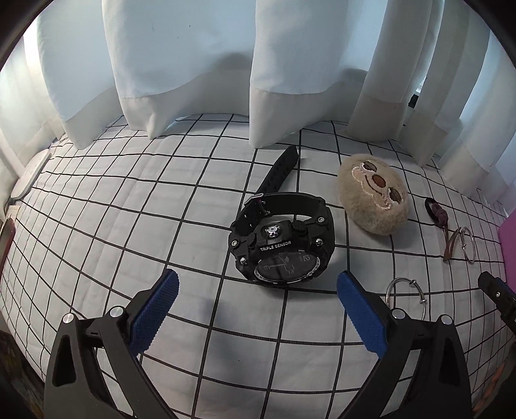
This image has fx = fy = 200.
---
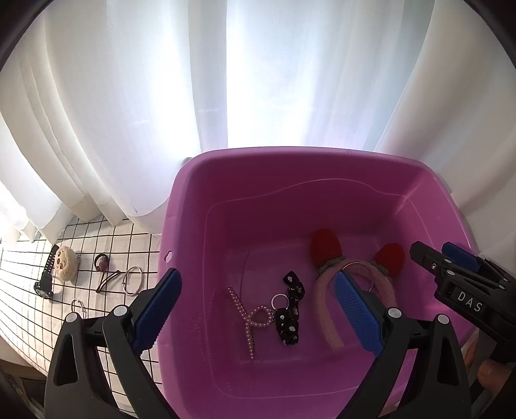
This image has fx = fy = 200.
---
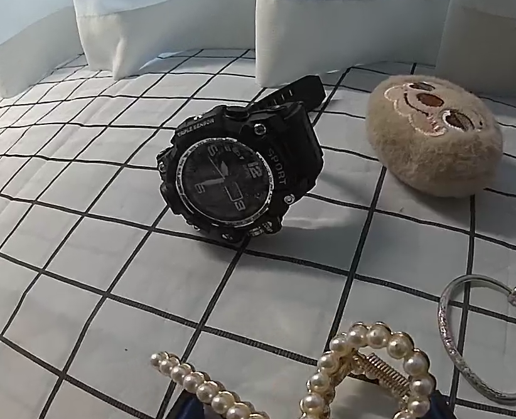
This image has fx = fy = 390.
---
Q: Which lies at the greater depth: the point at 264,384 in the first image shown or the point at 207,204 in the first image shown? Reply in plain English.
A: That would be the point at 207,204 in the first image shown.
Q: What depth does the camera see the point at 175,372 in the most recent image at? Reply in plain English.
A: The depth is 11.7 cm.
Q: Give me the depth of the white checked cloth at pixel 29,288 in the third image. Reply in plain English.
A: 16.5 cm, roughly.
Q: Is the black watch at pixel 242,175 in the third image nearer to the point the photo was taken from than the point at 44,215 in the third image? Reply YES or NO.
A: YES
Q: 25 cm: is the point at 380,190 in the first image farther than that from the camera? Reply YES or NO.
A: NO
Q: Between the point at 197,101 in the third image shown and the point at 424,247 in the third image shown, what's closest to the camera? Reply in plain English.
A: The point at 424,247 in the third image shown is closest.
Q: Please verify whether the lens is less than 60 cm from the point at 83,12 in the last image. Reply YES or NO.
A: YES
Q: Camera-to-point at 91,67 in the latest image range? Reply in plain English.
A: Depth: 36.1 cm.
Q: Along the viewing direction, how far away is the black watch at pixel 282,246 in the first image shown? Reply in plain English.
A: I'd say 9.6 cm.
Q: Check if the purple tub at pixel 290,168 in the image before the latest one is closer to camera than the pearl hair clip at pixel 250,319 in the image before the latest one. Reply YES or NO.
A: YES
